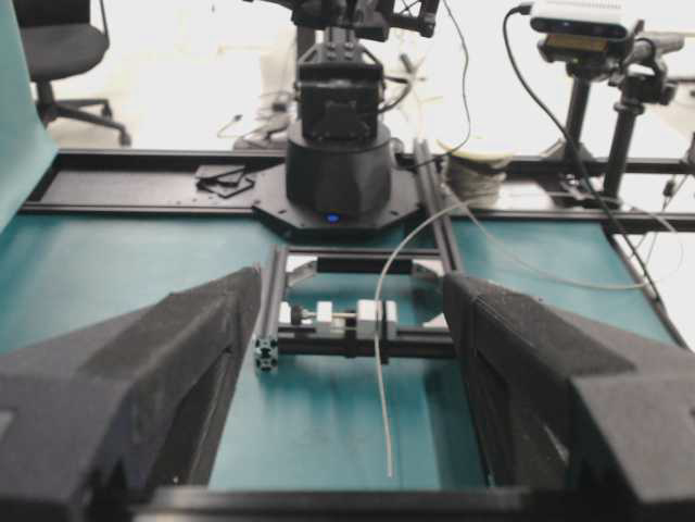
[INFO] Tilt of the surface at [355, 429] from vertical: 90°
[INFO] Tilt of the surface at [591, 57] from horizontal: 76°
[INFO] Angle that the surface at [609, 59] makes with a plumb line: 10°
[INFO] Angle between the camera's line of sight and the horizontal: 31°
